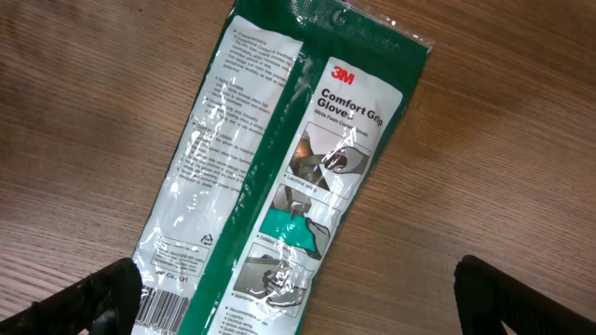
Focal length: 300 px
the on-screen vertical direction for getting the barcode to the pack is up
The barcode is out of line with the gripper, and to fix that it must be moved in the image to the right.
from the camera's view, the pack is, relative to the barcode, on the right.
